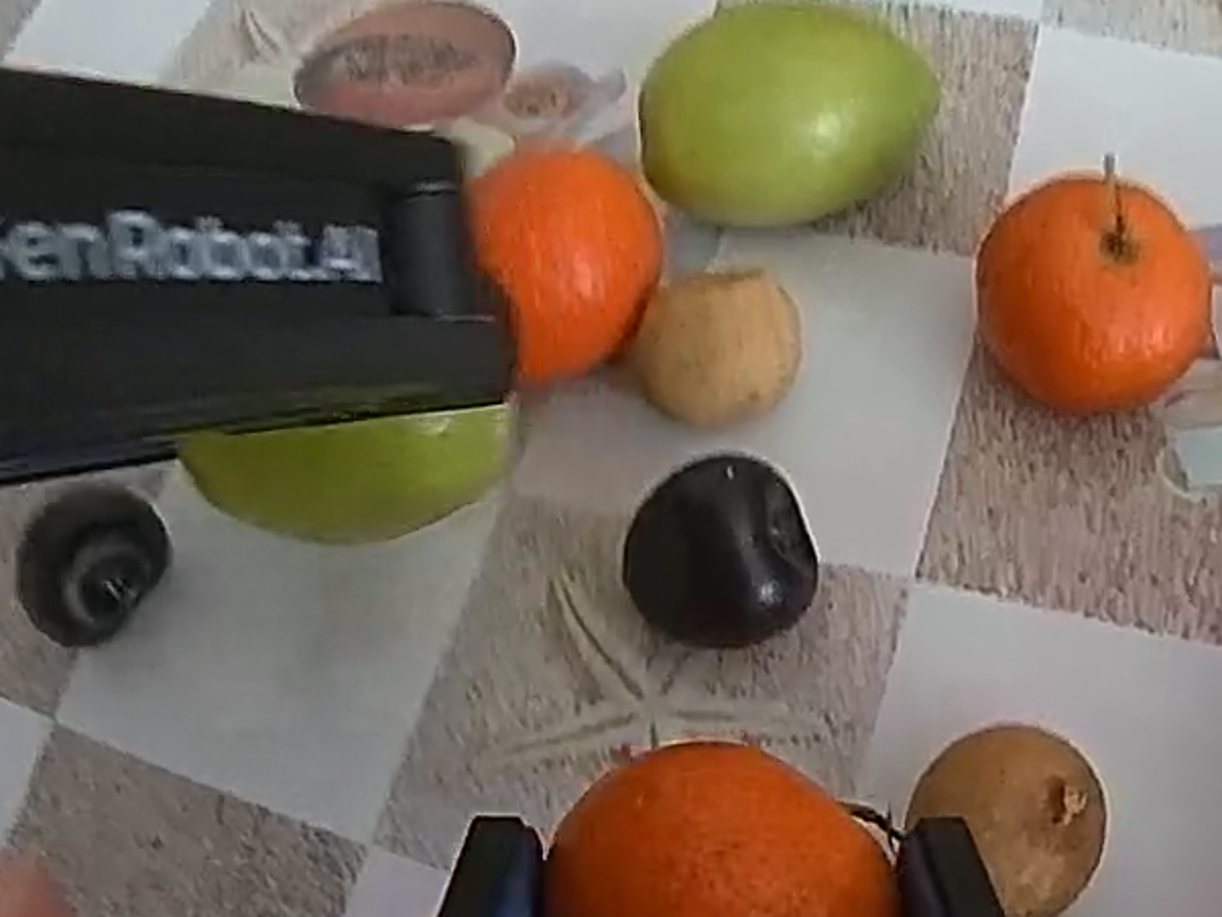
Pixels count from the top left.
### If the camera's near clipping plane were pushed steadily outward, which of the orange at pixel (716, 911) or the dark fruit at pixel (716, 554) would get clipped first?
the orange

### Under the convention that brightness falls off with distance from the lens in a depth image, which object shows up more brightly, the dark fruit at pixel (716, 554) or the orange at pixel (716, 911)?
the orange

